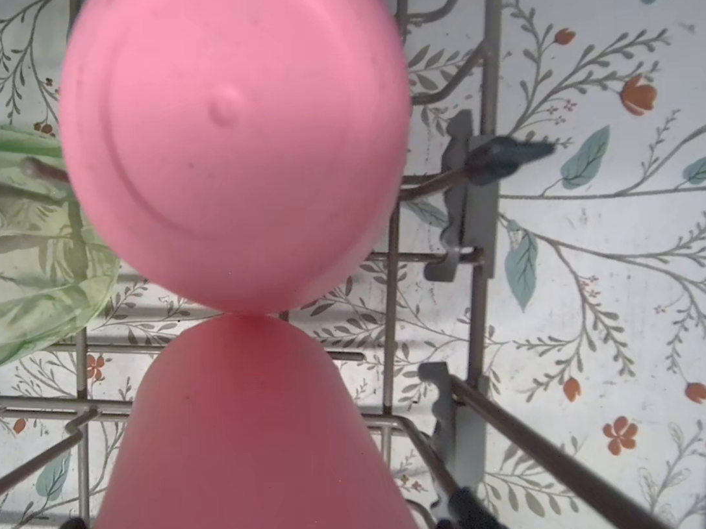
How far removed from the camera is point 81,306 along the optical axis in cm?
14.4

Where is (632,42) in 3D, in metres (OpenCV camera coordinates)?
(0.124, -0.094, 0.240)

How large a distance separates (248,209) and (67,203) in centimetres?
9.8

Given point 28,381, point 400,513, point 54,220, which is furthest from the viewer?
point 28,381

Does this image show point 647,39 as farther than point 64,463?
Yes

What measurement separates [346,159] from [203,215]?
24 mm

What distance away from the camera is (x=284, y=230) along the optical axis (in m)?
0.072

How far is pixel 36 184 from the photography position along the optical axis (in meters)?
0.117

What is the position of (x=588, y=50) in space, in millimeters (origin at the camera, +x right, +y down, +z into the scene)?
(105, -92, 237)

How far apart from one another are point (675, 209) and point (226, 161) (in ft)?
0.788

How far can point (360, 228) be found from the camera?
0.250 ft

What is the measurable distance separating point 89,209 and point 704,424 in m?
0.284

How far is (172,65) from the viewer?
2.65 inches

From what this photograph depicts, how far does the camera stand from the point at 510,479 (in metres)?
0.232

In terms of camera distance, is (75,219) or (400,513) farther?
(75,219)

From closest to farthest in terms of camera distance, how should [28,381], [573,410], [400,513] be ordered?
[400,513] → [28,381] → [573,410]

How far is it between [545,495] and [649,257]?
11.8 cm

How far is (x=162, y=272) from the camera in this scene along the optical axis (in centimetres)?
7.0

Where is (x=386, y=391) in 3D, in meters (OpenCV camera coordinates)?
(0.014, 0.059, 0.221)

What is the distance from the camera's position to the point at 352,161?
2.83 inches

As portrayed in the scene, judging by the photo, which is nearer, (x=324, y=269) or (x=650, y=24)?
(x=324, y=269)

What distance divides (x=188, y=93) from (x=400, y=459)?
203mm

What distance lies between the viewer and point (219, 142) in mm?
69
